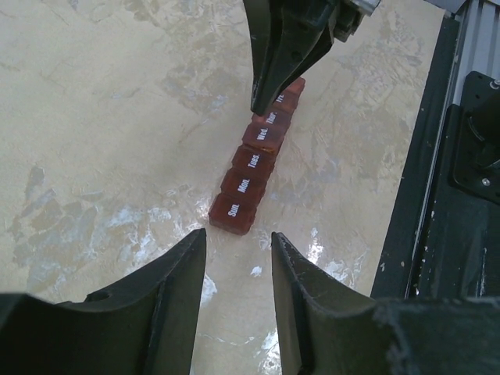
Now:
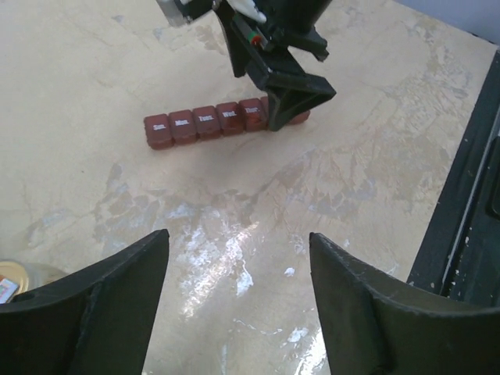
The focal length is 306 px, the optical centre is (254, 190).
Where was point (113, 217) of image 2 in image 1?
[38, 233]
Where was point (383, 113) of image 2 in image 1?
[340, 86]
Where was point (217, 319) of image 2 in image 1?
hidden
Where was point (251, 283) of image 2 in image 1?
[214, 290]
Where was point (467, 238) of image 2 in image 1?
[433, 212]
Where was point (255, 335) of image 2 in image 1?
[224, 348]
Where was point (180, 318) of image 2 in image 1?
hidden
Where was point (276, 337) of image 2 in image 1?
[248, 347]
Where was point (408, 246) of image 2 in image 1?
[377, 227]
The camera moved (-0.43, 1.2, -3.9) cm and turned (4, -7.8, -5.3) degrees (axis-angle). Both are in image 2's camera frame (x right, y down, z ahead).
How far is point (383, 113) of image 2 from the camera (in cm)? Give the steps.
In image 1: (340, 86)
Lens distortion: small
With the camera's turn undone = (340, 86) rotated by (-4, 7.8, 5.3) degrees = (393, 115)
Parallax in x = 393 - 383 = 10 px
Pixels from centre = 393 - 254 = 139 px
Depth = (focal length * move right - pixels from centre * move ahead) / parallax = (306 * (-0.43) - 139 * (-3.9)) / 10 = (-131.58 - (-542.1)) / 10 = 410.52 / 10 = 41.1 cm
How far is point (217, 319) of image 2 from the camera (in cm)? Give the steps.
In image 1: hidden, so can't triangulate
Depth: about 28.4 cm
